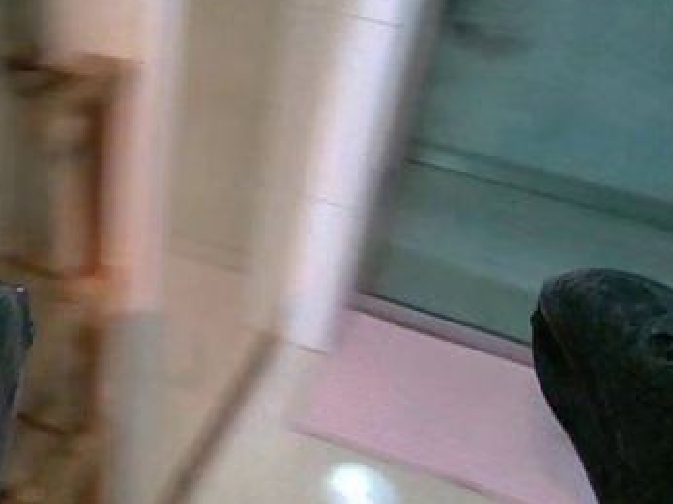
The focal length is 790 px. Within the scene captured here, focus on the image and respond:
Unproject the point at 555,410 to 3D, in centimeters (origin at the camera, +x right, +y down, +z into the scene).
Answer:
(2.6, 1.9, 9.9)

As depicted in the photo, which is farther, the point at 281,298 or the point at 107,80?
the point at 281,298

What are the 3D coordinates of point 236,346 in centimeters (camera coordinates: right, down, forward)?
(-14.1, 13.1, 108.4)

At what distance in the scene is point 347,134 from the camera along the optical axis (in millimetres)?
1067

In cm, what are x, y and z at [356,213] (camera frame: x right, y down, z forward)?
(2.5, -5.7, 114.2)

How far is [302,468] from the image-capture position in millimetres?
1029

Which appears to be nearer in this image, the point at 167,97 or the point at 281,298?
the point at 167,97

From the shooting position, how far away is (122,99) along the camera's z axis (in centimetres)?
55.8

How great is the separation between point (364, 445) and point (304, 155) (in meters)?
0.404

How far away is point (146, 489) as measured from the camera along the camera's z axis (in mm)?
905

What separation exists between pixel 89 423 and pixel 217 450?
12.75 inches

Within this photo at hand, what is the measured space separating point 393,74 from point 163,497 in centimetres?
63.1

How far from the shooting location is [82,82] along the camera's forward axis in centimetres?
53.5

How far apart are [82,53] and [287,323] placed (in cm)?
72.7

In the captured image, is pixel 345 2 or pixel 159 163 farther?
pixel 345 2

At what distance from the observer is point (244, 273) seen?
1008 mm

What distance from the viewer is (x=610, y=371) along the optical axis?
0.280ft

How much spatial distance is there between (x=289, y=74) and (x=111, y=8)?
428 mm

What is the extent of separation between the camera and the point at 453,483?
1.057 metres

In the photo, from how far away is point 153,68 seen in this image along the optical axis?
1.839ft

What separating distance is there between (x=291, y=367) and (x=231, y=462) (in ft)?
0.683
